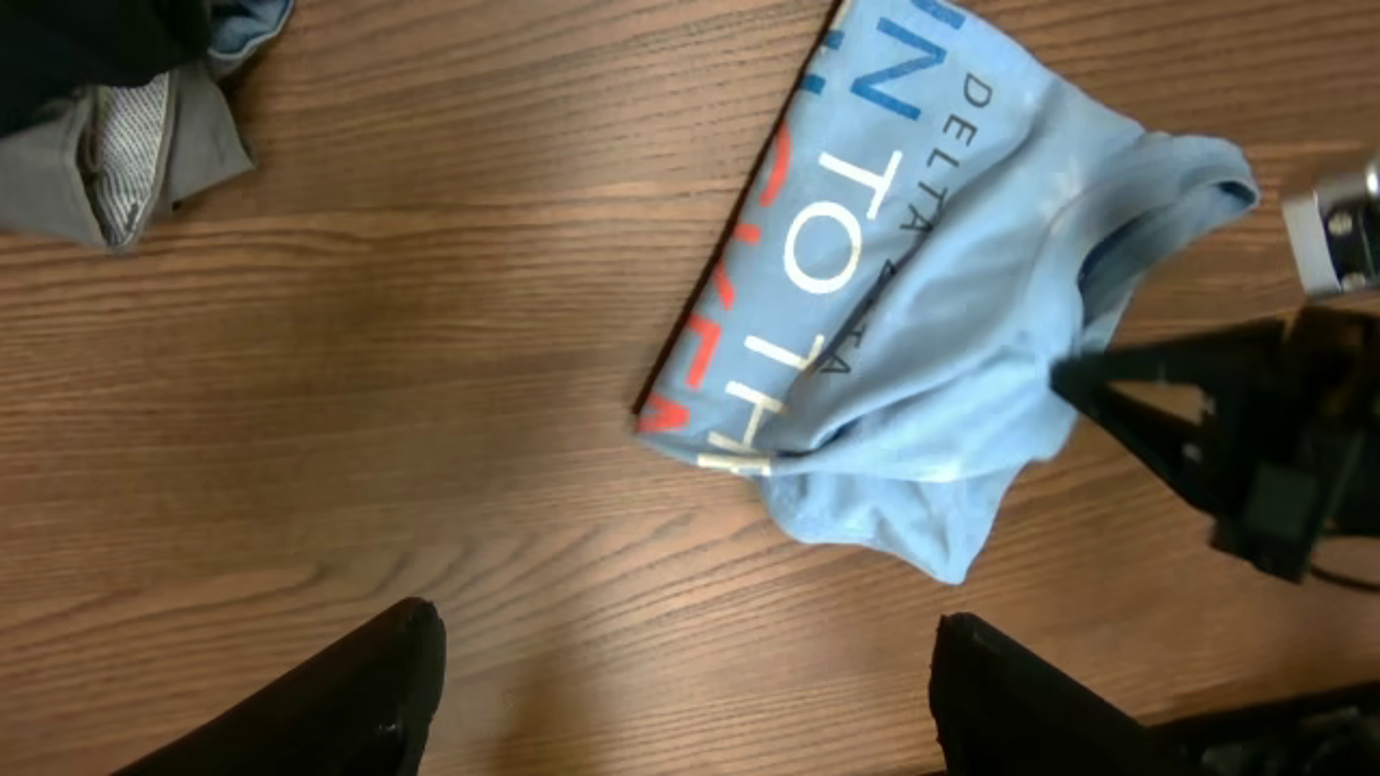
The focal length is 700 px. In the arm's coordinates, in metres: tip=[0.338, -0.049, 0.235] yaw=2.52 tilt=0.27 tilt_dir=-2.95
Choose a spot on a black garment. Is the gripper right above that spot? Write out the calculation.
Black garment: pixel (74, 42)
Where the gripper would land: (595, 327)
Gap right in the picture ≈ -0.133 m
Gap up in the picture ≈ 0.096 m
Picture right, in the arm's axes = (cos(yaw), sin(yaw)) = (cos(2.52), sin(2.52)) = (-0.813, 0.582)
Picture up, in the arm's axes = (-sin(yaw), cos(yaw)) = (-0.582, -0.813)
Move = gap right × picture right + gap up × picture up = -0.133 × (-0.813, 0.582) + 0.096 × (-0.582, -0.813) = (0.052, -0.155) m
Target = tip + move = (0.338, -0.049) + (0.052, -0.155) = (0.390, -0.204) m
Length of the move = √(0.052² + (-0.155)²) = 0.163 m
Lined up (within 0.02 m)? 0.163 ≥ 0.02, so no
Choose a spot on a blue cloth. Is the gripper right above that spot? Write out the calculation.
Blue cloth: pixel (971, 205)
Where the gripper would land: (595, 327)
Gap right in the picture ≈ 0.163 m
Gap up in the picture ≈ 0.057 m
Picture right, in the arm's axes = (cos(yaw), sin(yaw)) = (cos(2.52), sin(2.52)) = (-0.813, 0.582)
Picture up, in the arm's axes = (-sin(yaw), cos(yaw)) = (-0.582, -0.813)
Move = gap right × picture right + gap up × picture up = 0.163 × (-0.813, 0.582) + 0.057 × (-0.582, -0.813) = (-0.166, 0.049) m
Target = tip + move = (0.338, -0.049) + (-0.166, 0.049) = (0.172, 0.000) m
Length of the move = √((-0.166)² + 0.049²) = 0.173 m
Lined up (within 0.02 m)? 0.173 ≥ 0.02, so no
